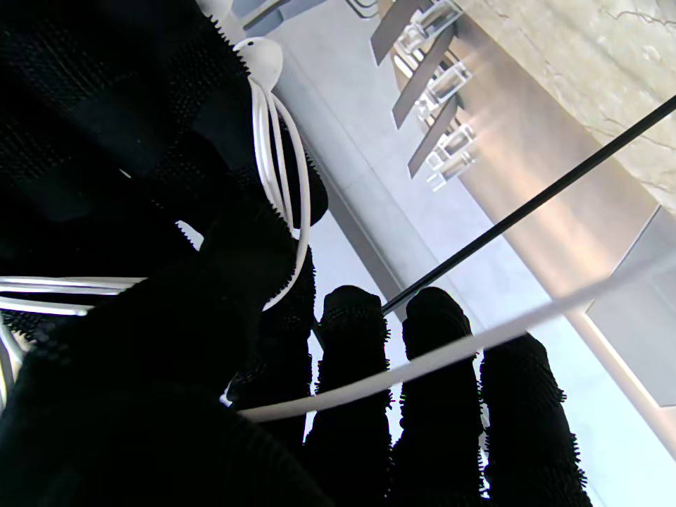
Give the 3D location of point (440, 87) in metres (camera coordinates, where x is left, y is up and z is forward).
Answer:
(-0.145, 0.232, 0.545)

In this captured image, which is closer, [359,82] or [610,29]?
[610,29]

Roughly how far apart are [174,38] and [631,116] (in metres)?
0.372

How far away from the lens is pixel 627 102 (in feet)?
1.023

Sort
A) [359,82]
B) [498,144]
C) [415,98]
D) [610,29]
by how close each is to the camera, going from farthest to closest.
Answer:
1. [359,82]
2. [415,98]
3. [498,144]
4. [610,29]

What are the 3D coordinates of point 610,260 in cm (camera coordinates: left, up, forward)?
(-30.7, -0.8, 42.3)

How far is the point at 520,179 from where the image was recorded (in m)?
0.479

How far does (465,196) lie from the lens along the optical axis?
0.511m

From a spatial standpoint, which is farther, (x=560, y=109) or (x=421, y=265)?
(x=421, y=265)

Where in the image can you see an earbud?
[264,55]

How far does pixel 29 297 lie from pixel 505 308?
18.85 inches

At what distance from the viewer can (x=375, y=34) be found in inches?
24.23

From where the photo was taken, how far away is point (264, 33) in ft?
2.439

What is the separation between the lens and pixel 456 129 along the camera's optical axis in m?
0.526

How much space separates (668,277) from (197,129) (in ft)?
1.608

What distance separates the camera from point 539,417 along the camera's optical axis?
9.5 cm

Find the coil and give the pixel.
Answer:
[304, 184]

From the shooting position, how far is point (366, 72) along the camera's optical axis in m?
0.607

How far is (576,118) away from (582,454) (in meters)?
0.374
